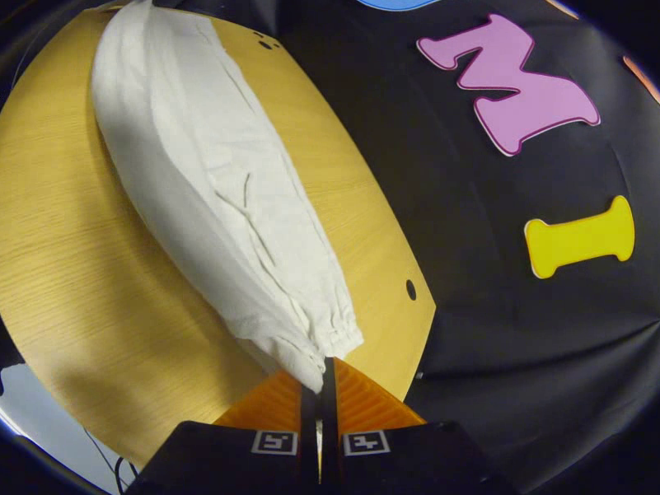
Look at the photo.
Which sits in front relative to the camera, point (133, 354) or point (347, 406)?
Point (347, 406).
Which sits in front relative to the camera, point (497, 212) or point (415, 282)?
Point (497, 212).
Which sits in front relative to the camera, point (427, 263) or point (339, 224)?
Point (339, 224).
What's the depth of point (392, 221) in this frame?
Approx. 26.5 inches.
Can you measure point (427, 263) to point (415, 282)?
Approx. 3.2 inches.
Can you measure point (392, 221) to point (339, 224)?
Approx. 10.2 inches.
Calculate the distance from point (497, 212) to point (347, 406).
Approx. 23.2 inches.
